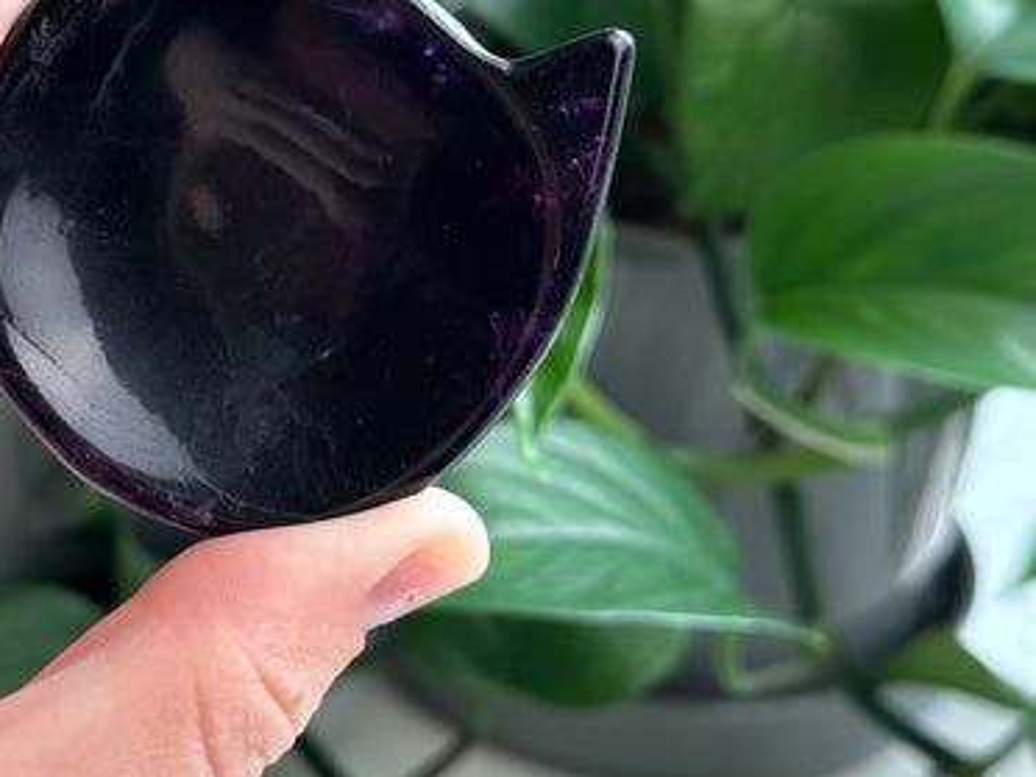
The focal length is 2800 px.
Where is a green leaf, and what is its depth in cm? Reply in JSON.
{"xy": [600, 536], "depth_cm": 51.6}
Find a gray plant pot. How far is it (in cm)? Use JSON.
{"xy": [845, 527], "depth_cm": 64.9}
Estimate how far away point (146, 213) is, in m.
0.406
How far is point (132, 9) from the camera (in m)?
0.397
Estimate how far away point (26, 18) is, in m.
0.398
